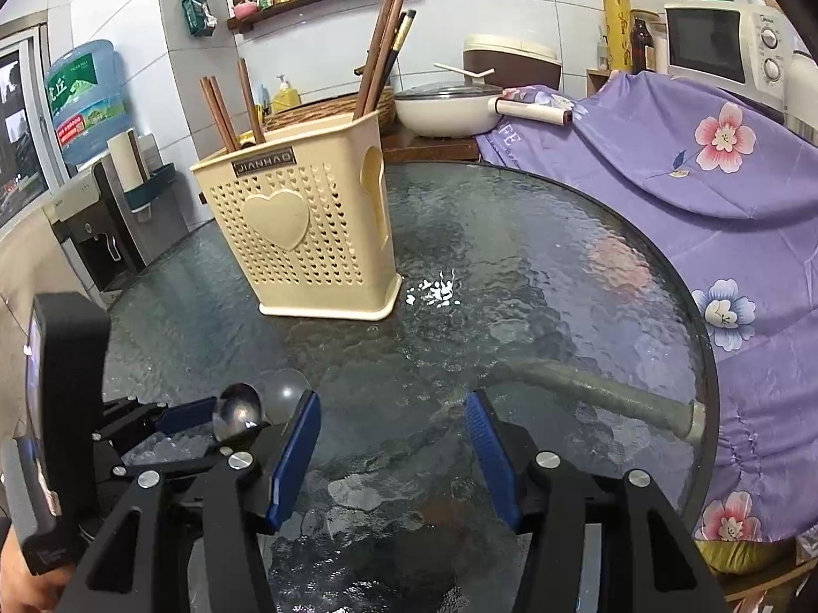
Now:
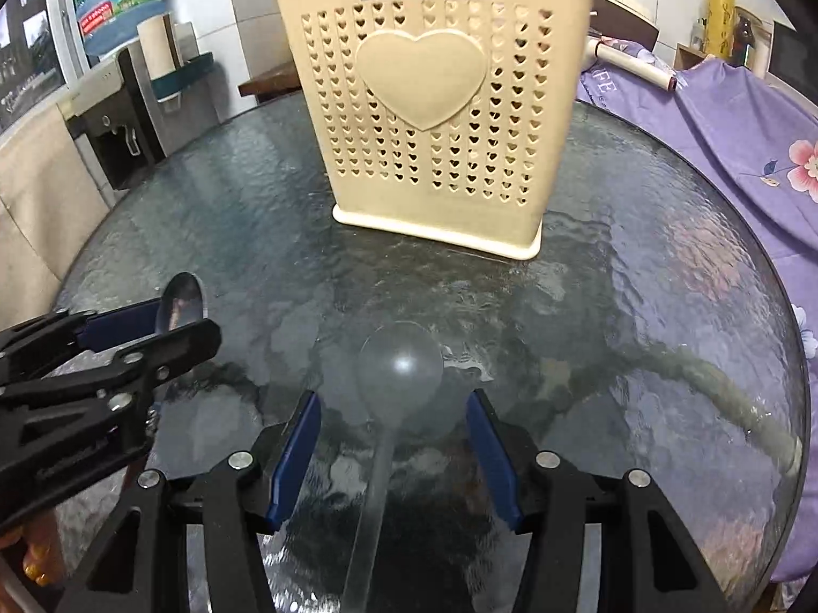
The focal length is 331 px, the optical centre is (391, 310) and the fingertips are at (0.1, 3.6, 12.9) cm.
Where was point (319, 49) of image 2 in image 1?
[223, 208]
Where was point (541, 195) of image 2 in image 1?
[370, 274]
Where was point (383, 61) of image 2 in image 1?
[256, 213]
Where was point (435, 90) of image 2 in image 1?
[287, 226]
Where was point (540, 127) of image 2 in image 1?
[349, 233]
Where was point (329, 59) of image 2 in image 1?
[230, 214]
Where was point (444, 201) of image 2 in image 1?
[317, 291]
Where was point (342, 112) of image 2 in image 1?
[246, 244]
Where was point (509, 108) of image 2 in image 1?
[329, 227]
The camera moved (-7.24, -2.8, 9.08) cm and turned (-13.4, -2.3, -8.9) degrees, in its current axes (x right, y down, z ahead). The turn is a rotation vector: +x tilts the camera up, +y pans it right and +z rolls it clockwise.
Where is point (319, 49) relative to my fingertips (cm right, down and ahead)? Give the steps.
In image 1: (223, 208)
Lens distortion: too large to triangulate
Estimated depth ≈ 11.7 cm
Right of the camera ≈ -3.4 cm
Down from the camera ≈ -12.4 cm
From the fingertips = (right, down, depth) - fingertips = (-3.4, -12.4, 11.7) - (0.1, 3.6, 12.9) = (-3.5, -16.0, -1.2) cm
Would closing now pinch that exact spot? no
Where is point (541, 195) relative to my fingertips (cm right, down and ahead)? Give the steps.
In image 1: (370, 274)
Lens distortion: too large to triangulate
Estimated depth ≈ 14.7 cm
Right of the camera ≈ 7.5 cm
Down from the camera ≈ -5.8 cm
From the fingertips = (right, down, depth) - fingertips = (7.5, -5.8, 14.7) - (0.1, 3.6, 12.9) = (7.4, -9.4, 1.8) cm
Would closing now pinch that exact spot? no
